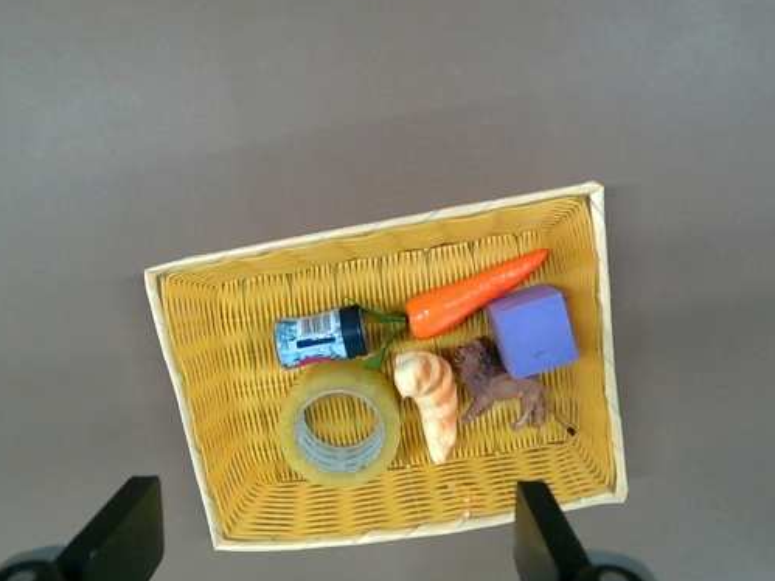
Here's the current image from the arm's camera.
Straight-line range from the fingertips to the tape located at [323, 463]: 0.417 metres.
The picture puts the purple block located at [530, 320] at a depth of 0.519 metres.
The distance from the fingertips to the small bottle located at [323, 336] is 0.371 metres.
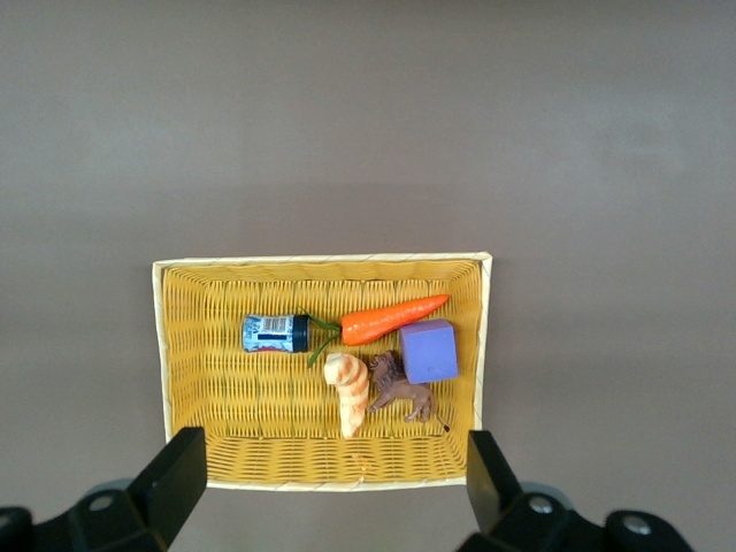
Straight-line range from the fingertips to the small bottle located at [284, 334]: 0.382 metres.
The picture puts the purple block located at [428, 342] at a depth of 0.533 metres.
